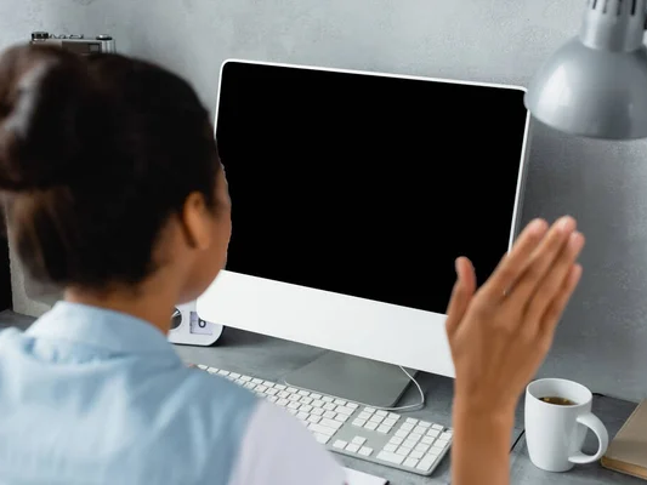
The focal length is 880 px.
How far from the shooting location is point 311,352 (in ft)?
4.66

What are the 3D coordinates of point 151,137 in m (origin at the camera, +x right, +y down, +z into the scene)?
(-0.13, -0.08, 0.66)

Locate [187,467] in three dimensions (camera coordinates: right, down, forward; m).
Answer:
(-0.10, 0.16, 0.62)

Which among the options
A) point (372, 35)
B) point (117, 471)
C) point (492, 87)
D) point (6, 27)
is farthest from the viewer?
point (6, 27)

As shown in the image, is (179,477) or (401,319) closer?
(179,477)

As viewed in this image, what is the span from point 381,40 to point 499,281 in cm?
71

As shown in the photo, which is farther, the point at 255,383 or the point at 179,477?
the point at 255,383

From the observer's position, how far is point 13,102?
0.65 meters

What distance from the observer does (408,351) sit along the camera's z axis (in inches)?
46.9

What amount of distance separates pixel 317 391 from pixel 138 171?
0.69m

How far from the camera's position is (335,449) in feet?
3.70

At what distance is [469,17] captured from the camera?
1233 millimetres

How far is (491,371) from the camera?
0.71 meters

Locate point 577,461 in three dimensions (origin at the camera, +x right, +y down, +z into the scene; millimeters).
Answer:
(317, 274, 1094)

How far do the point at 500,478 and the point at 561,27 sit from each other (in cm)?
67

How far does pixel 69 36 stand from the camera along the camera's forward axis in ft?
4.85

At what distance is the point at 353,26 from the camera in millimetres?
1321

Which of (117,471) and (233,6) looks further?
(233,6)

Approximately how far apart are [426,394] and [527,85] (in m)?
0.47

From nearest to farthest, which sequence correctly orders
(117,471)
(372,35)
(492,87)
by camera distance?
(117,471) < (492,87) < (372,35)

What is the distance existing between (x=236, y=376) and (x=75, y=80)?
756mm

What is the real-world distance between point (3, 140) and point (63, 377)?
7.1 inches

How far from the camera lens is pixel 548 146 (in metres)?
1.23
